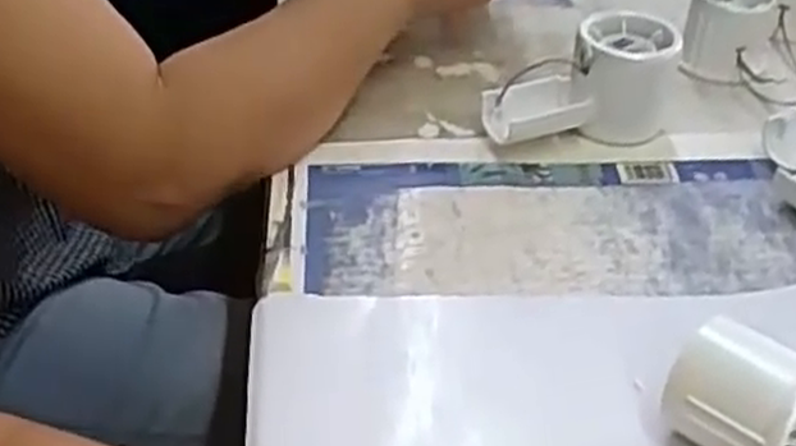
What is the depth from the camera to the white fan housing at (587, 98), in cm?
56.1
